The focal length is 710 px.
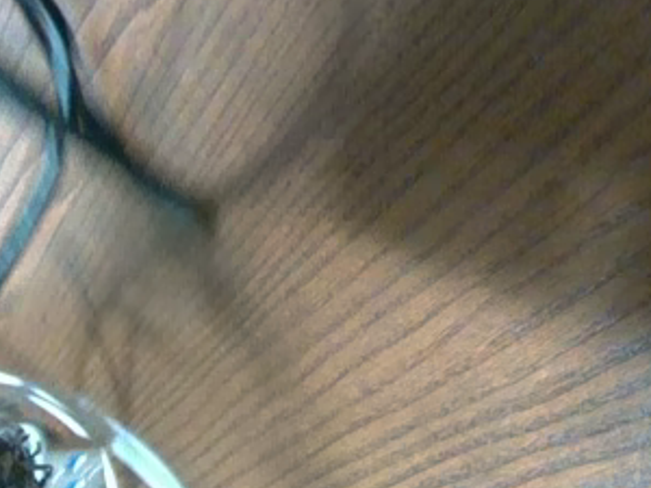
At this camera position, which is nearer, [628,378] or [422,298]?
[628,378]

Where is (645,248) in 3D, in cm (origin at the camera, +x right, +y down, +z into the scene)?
(4.6, 0.1, 9.8)

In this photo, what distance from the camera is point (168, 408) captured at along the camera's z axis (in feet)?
0.677

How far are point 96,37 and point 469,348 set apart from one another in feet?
0.475

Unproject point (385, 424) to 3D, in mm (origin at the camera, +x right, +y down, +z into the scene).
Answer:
(12, 36, 142)

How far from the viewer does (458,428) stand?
0.128m

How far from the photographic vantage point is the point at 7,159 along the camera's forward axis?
10.53 inches

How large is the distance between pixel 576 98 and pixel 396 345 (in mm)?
59

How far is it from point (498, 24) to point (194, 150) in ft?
0.298

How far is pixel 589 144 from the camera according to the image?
0.102 m

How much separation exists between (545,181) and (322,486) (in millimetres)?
90

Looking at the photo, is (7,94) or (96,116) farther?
(7,94)

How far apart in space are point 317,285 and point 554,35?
7.2 cm

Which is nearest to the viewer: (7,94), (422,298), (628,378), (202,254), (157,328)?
(628,378)

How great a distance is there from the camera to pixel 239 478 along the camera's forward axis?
0.605ft

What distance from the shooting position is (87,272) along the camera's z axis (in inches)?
9.10

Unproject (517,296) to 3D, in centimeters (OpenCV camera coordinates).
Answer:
(3.2, 0.9, 11.5)

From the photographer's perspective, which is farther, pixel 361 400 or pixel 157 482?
pixel 157 482

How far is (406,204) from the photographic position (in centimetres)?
13.0

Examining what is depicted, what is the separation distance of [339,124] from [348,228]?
0.068 feet

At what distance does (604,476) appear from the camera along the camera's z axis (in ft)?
0.355

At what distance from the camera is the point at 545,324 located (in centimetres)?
11.2

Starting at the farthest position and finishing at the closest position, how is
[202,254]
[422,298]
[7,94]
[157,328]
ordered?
[7,94], [157,328], [202,254], [422,298]
